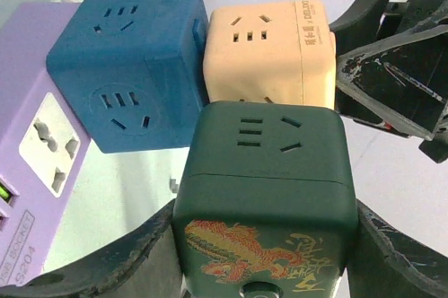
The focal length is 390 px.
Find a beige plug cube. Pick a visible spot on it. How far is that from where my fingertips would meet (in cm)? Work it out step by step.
Where the fingertips would meet: at (267, 208), depth ≈ 14.9 cm
Beige plug cube: at (269, 48), depth ≈ 16.9 cm
Forward = object depth − fingertip depth = 16.9 − 14.9 = 2.0 cm
Right of the fingertips ≈ 0.1 cm
Down from the fingertips ≈ -6.7 cm
Total distance = √(forward² + right² + down²) = √(2.0² + 0.1² + (-6.7)²) = 7.0 cm
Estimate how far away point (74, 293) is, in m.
0.061
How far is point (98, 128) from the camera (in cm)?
18.5
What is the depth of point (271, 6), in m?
0.192
